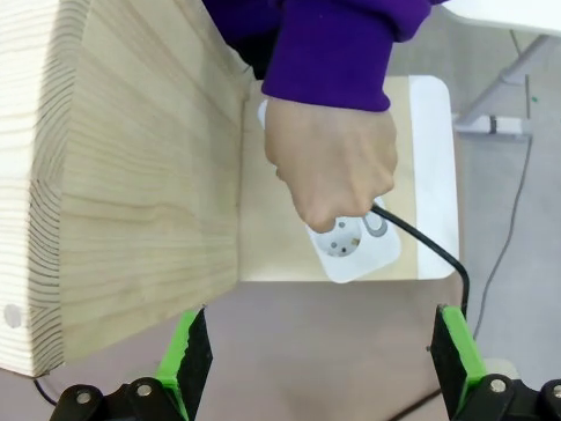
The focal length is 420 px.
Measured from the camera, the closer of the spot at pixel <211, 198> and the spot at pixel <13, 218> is the spot at pixel <13, 218>.
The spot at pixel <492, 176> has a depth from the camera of 49.1 inches.
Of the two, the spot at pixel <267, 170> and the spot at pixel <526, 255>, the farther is the spot at pixel <526, 255>.
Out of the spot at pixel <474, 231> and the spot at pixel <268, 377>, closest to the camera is the spot at pixel <268, 377>.
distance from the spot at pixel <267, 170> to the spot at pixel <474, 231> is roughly 41.9 inches
